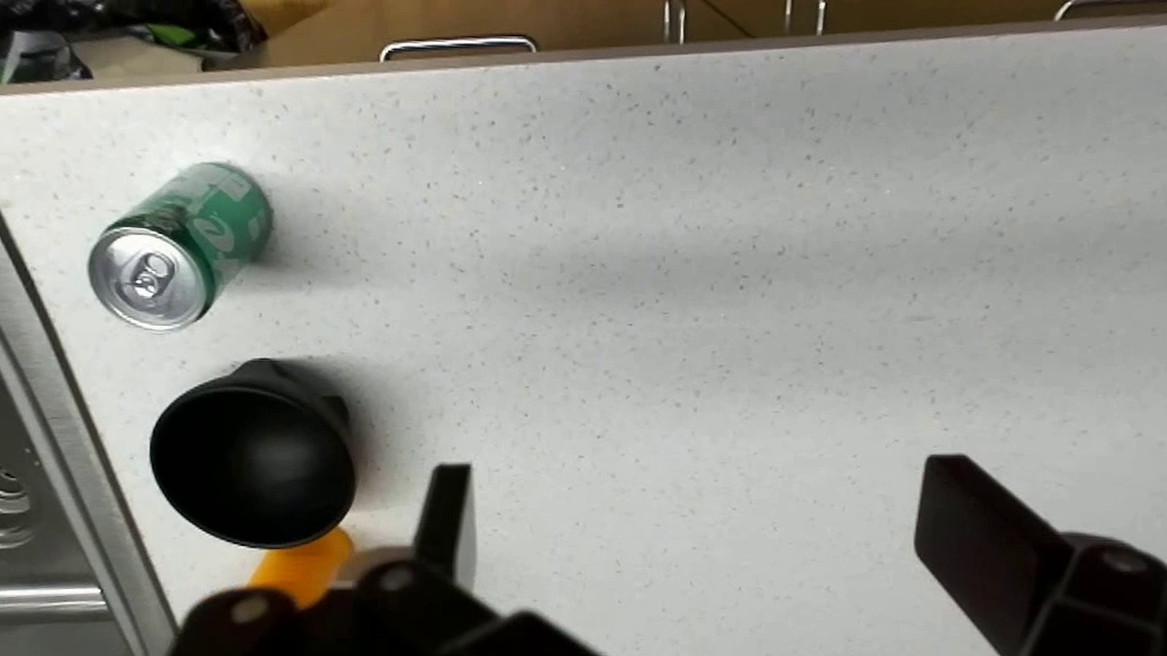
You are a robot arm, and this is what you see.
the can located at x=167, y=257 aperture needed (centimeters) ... 5.5
